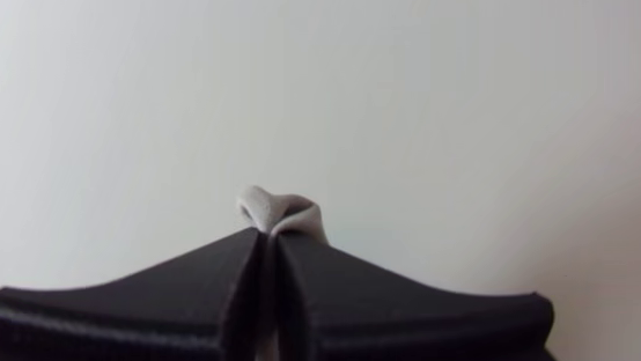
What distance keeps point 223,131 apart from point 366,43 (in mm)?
153

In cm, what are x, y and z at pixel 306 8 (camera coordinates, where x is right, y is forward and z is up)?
(-1.0, 32.7, 15.1)

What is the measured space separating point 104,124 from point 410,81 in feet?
0.994

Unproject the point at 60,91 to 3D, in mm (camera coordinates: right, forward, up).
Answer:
(-276, 352, 90)

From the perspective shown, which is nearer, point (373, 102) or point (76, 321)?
point (76, 321)

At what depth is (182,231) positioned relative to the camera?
15.23 inches

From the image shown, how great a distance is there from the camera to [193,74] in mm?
346

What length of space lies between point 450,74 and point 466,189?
0.361 ft

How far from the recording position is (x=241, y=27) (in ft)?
1.094

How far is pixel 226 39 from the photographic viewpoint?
33.7 cm

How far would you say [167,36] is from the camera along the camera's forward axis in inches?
13.25

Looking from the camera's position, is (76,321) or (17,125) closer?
(76,321)

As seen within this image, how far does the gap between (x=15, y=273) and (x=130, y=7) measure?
0.393 m

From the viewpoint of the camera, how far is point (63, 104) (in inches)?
14.01

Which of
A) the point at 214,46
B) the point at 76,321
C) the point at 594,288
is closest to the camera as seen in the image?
the point at 76,321

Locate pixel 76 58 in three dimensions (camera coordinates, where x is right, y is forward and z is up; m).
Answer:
(-0.251, 0.342, 0.123)

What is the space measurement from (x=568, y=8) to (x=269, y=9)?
11.90 inches

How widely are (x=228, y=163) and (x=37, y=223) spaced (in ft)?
0.875

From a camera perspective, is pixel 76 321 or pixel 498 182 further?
pixel 498 182

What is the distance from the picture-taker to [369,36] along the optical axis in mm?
333

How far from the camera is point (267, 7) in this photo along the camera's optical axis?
32.8cm

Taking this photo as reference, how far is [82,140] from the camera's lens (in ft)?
1.198

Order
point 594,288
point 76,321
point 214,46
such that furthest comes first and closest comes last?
point 594,288, point 214,46, point 76,321
